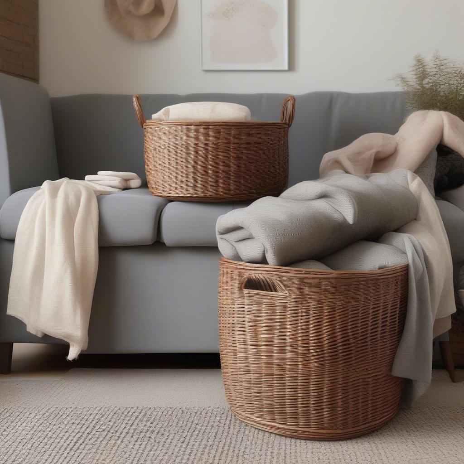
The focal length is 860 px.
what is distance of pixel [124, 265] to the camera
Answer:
approximately 8.1 feet
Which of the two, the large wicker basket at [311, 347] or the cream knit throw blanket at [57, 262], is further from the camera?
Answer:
the cream knit throw blanket
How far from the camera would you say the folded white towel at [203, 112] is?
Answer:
approximately 8.2 feet
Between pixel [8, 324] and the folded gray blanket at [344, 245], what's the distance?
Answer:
approximately 3.3 feet
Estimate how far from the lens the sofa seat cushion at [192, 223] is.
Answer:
approximately 7.9 feet
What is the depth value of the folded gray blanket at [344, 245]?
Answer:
approximately 7.1 feet
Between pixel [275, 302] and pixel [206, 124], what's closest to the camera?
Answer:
pixel [275, 302]
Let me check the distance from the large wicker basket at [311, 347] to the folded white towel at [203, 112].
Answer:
approximately 2.7 feet
